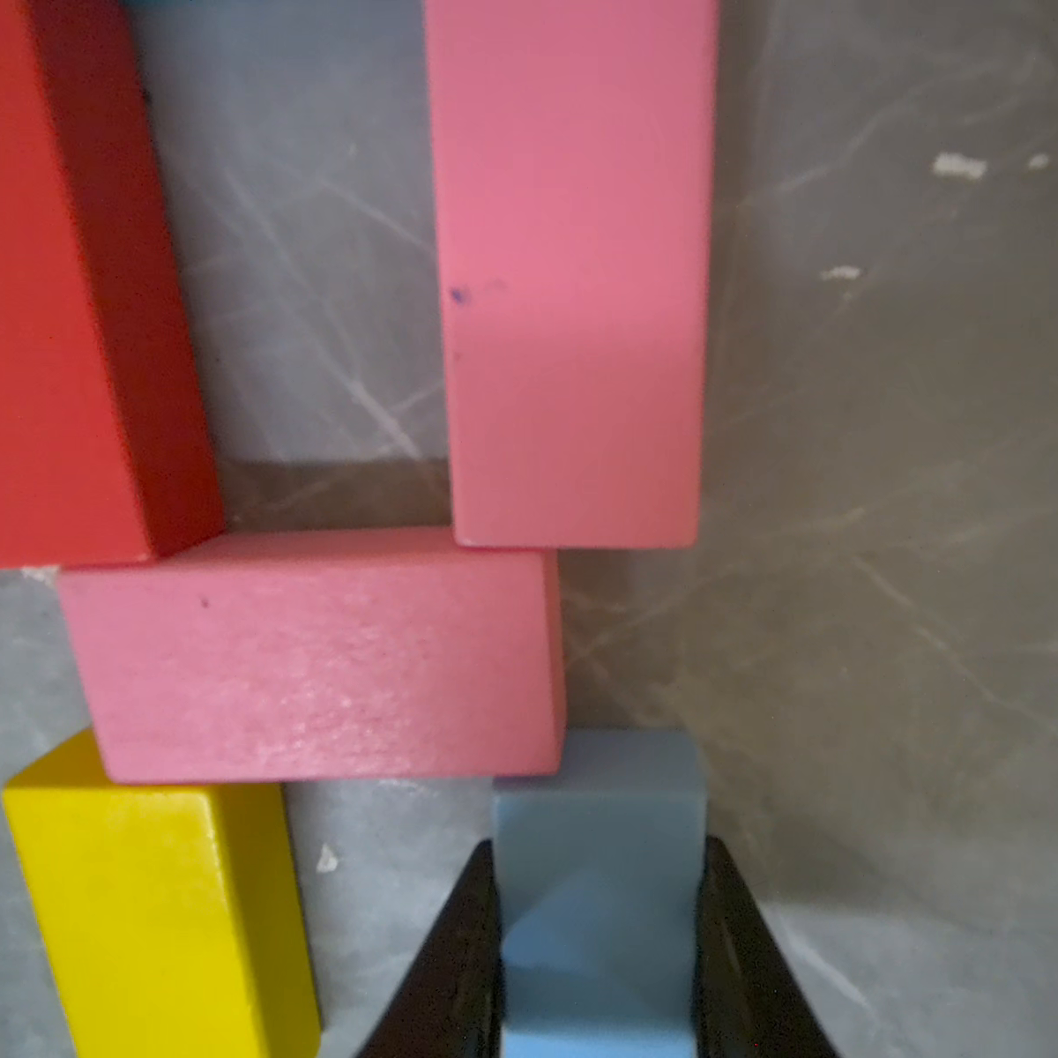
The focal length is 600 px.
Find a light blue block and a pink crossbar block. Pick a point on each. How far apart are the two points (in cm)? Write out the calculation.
Light blue block: at (599, 796), depth ≈ 7.9 cm
Pink crossbar block: at (319, 659), depth ≈ 7.6 cm
Difference across the image ≈ 4.0 cm
Depth difference = 7.9 − 7.6 = 0.3 cm
Total distance = √(difference across the image² + depth difference²) = √(4.0² + 0.3²) = 4.0 cm
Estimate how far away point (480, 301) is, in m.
0.07
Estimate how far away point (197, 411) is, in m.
0.08
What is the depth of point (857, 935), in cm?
10.0
